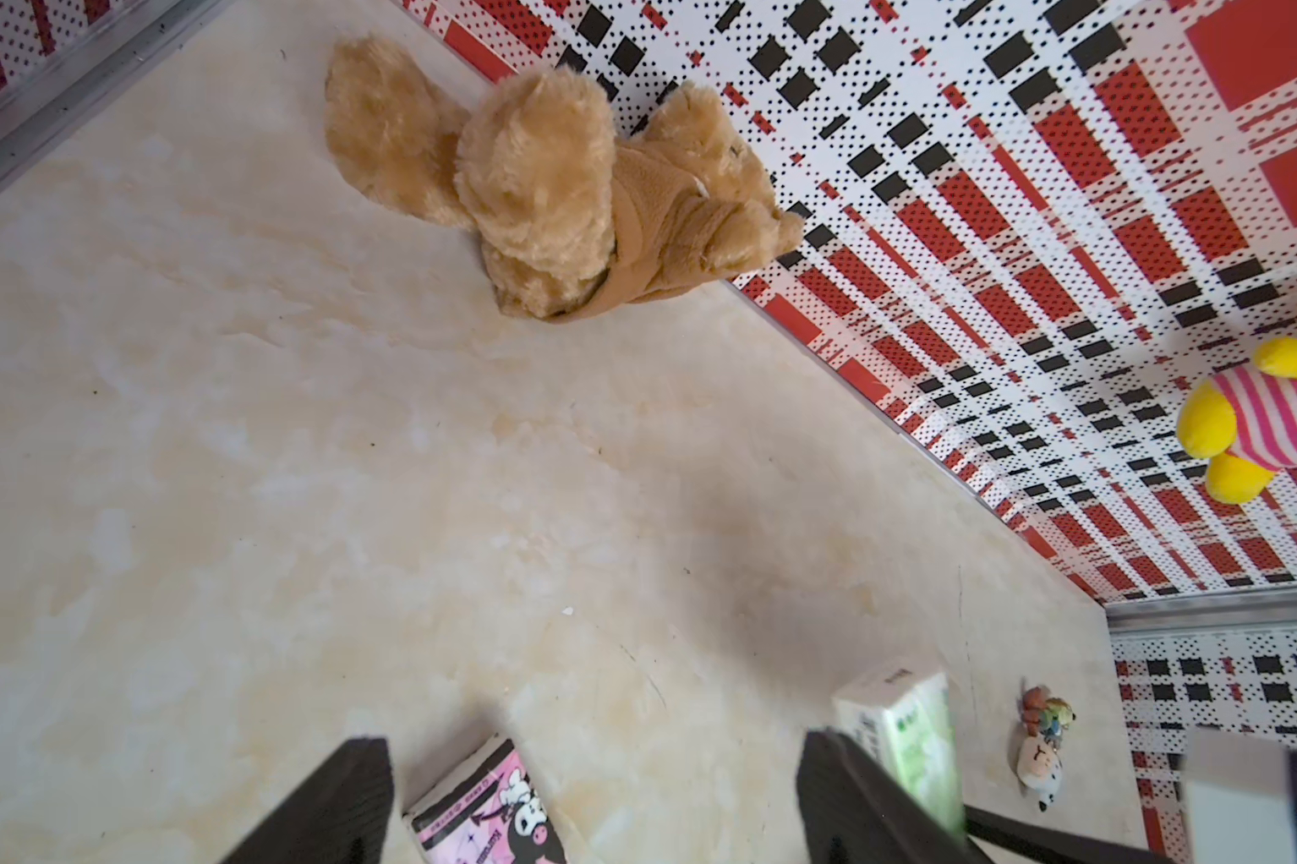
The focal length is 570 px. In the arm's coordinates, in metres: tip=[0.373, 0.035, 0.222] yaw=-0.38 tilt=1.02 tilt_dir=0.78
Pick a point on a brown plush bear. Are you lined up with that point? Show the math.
Brown plush bear: at (435, 164)
Going straight down, the gripper lands at: (336, 735)
Gap right in the image ≈ -0.011 m, after correcting for the viewing angle (in raw pixels, the point is right of the landing spot)
Gap up in the image ≈ 0.248 m
Image right, in the arm's axes = (cos(yaw), sin(yaw)) = (cos(-0.38), sin(-0.38)) = (0.929, -0.371)
Image up, in the arm's axes = (-sin(yaw), cos(yaw)) = (0.371, 0.929)
Move = gap right × image right + gap up × image up = -0.011 × (0.929, -0.371) + 0.248 × (0.371, 0.929) = (0.082, 0.234) m
New position = tip + move = (0.373, 0.035) + (0.082, 0.234) = (0.455, 0.269) m
Length of the move = √(0.082² + 0.234²) = 0.248 m
Lined up (within 0.02 m)? 0.248 ≥ 0.02, so no
